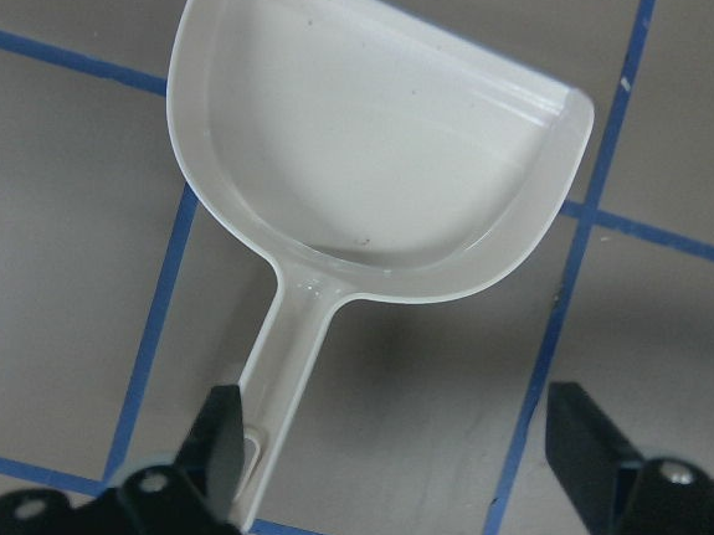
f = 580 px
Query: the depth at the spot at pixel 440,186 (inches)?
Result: roughly 13.9 inches
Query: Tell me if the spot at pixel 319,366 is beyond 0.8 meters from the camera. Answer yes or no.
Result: no
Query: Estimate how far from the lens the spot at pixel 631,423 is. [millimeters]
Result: roughly 379 millimeters
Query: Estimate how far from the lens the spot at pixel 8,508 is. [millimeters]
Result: roughly 96 millimeters
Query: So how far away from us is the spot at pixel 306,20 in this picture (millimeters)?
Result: roughly 337 millimeters
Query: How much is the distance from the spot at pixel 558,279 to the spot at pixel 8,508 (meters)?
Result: roughly 0.330 meters
